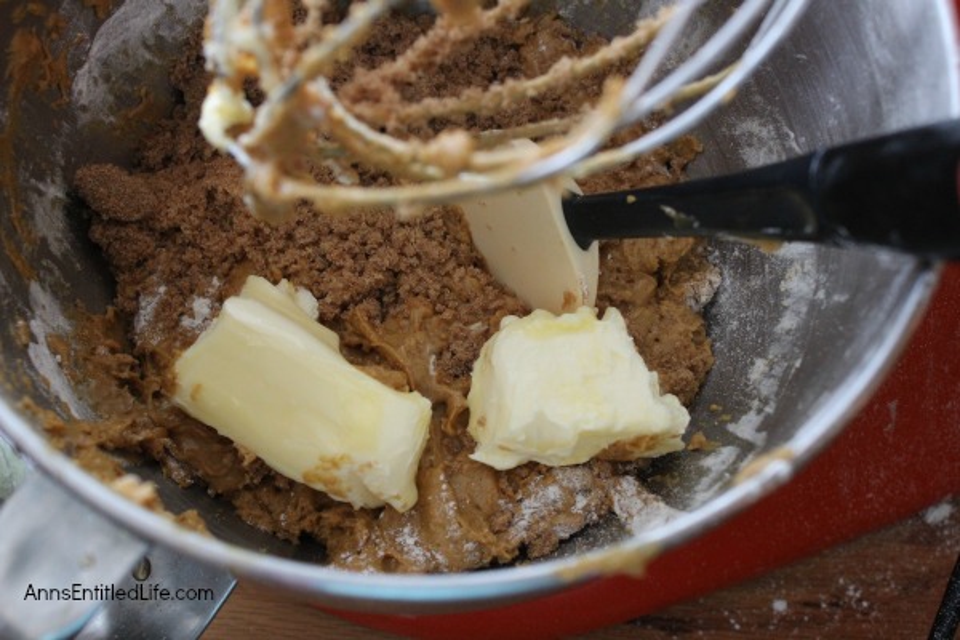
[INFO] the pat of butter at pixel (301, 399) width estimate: 40 mm
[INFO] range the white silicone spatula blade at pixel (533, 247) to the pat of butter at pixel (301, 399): 83 mm
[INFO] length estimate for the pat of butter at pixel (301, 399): 75 mm
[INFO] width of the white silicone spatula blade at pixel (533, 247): 46 mm
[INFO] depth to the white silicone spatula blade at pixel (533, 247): 437 mm
